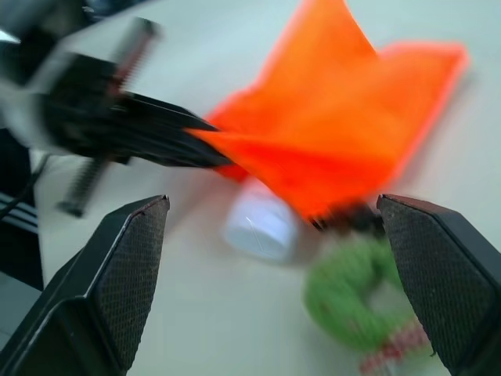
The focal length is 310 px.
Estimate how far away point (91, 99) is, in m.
0.160
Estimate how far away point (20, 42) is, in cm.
15.3
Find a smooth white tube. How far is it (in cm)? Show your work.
Pixel: (261, 227)
Edges: (231, 208), (298, 232)
Size in pixels = √((298 - 231)² + (232 - 208)²) = 71 px
Actual size ≈ 4.2 cm
Depth = focal length · actual size / size in pixels = 310 · 4.2 / 71 = 18.3 cm
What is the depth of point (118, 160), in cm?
20.6
